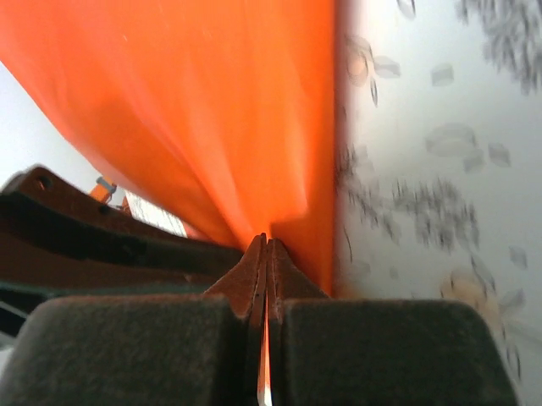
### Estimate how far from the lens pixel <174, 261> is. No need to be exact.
183 millimeters

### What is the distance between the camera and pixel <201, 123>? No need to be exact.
146 millimeters

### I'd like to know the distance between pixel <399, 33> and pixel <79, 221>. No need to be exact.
163 millimeters

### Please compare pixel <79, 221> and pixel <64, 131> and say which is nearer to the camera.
pixel <79, 221>

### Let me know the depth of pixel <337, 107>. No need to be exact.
99 millimeters

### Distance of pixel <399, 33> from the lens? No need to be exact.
75 millimeters

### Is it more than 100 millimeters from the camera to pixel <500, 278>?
no

